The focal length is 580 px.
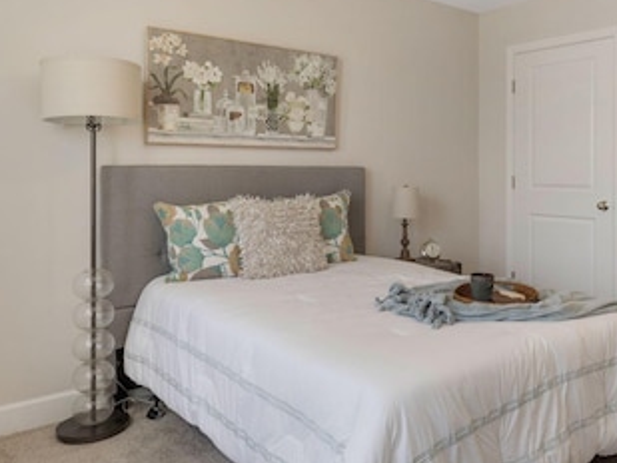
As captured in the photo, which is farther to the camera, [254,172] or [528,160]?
[528,160]

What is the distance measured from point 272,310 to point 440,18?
2.90 meters

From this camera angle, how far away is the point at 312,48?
11.7 ft

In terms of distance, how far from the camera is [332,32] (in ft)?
11.9

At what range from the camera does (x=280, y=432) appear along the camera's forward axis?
5.96 ft

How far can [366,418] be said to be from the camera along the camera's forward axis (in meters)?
1.50

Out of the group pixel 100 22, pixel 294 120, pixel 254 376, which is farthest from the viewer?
pixel 294 120

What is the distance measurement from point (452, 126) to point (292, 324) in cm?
276

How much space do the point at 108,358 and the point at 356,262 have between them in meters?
1.29

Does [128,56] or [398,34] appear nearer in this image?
[128,56]

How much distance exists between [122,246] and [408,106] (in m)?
2.17

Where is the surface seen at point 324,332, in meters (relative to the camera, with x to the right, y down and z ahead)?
(0.07, 0.32, 1.95)

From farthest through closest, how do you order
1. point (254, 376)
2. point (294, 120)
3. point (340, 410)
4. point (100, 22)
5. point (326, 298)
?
1. point (294, 120)
2. point (100, 22)
3. point (326, 298)
4. point (254, 376)
5. point (340, 410)

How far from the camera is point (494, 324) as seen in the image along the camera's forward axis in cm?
198

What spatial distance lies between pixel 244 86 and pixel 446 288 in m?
1.68

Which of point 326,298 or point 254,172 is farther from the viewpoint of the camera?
point 254,172

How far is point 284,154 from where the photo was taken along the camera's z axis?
3.53 m

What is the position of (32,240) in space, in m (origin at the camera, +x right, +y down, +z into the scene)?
(-1.22, 0.02, 2.83)

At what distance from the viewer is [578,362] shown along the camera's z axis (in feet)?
6.21

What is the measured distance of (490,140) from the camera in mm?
4366

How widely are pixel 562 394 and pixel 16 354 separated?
7.64ft

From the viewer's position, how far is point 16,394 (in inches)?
113

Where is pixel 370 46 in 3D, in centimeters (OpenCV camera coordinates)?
(43, -126, 381)
